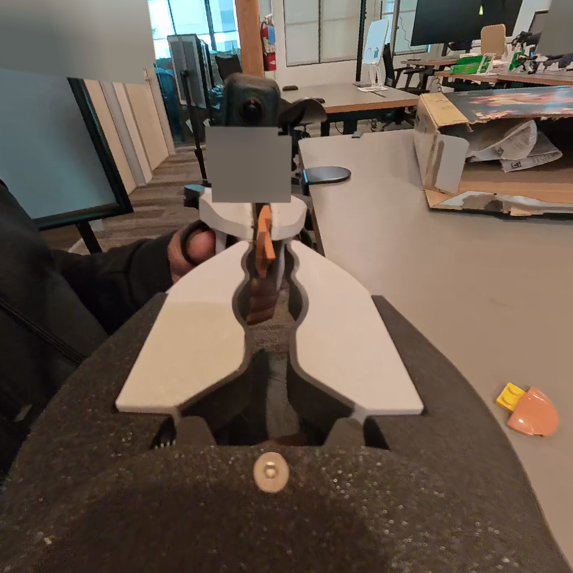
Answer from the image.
depth of the point at (421, 69)
[millimeters] Digits only. 3700
Is the camera closer to the point at (568, 208) than to the flat orange lego plate at (265, 238)? Answer yes or no. No
Distance of the point at (529, 217) from the lens (millimeters)? Digits only. 318
How far does the point at (374, 107) sit from the point at (99, 163) (millimeters)? Digits only. 1532
